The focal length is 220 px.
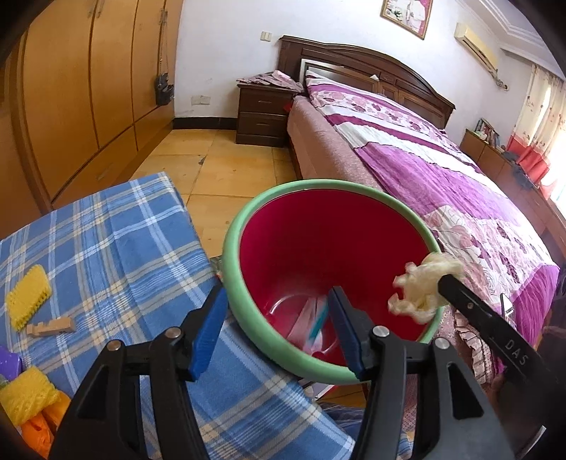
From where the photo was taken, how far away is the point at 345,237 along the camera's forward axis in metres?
0.32

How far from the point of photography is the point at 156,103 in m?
1.22

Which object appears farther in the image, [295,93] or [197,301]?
[295,93]

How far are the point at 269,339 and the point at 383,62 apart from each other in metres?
2.33

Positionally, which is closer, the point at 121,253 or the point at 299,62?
the point at 121,253

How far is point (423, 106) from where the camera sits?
165.0 centimetres

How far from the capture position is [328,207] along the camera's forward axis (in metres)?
0.30

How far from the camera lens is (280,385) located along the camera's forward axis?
133mm

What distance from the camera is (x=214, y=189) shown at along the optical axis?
1215mm

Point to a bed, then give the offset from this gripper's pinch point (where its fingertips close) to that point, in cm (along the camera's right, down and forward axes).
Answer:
(442,159), offset (92.9, -46.2, 81.0)

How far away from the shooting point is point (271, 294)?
0.30m

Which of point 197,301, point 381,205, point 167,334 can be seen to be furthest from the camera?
point 381,205

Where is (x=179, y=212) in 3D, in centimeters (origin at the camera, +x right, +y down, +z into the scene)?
(-12.3, -2.6, 24.5)

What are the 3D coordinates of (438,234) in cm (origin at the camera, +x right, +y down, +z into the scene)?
(35.8, 0.0, 39.9)

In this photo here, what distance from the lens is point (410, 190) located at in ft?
1.68

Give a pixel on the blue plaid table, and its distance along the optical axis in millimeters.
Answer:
(123,229), 207 millimeters

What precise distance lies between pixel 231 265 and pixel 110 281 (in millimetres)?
130

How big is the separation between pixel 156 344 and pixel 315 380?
4.93 inches

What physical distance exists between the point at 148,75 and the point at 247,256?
5.078 feet
